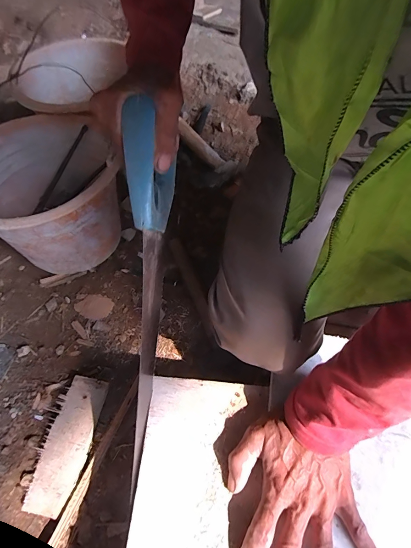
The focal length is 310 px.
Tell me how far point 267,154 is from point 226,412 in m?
0.330

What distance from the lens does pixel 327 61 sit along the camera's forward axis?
0.180 meters

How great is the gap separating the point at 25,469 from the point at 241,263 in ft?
1.407

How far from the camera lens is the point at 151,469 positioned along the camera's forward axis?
345 millimetres

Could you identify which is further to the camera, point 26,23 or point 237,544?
point 26,23

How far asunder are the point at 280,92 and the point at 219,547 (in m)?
0.418

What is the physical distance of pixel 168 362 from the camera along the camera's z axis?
549mm

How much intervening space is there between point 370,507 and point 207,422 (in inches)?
7.64

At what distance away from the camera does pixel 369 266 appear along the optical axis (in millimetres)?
262

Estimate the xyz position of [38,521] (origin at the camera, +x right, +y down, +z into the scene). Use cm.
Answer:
(-22.4, 33.3, 41.9)

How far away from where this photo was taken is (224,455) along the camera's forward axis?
36.0 cm

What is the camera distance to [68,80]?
76.8 cm

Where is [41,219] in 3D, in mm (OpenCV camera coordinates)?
(-233, -78, 441)

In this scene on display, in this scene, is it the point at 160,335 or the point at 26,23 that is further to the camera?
the point at 26,23

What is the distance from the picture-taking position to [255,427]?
34.7cm

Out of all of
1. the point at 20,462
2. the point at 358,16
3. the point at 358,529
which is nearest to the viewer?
the point at 358,16

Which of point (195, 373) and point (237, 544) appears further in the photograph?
point (195, 373)

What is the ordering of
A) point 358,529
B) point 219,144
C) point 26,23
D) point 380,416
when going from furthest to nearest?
point 26,23 → point 219,144 → point 358,529 → point 380,416

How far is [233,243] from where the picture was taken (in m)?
0.389

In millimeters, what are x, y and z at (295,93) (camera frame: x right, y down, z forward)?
(59, -120, 206)

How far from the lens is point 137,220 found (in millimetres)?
294

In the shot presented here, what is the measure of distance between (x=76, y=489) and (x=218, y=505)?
21.3 centimetres

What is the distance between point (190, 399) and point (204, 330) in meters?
0.204
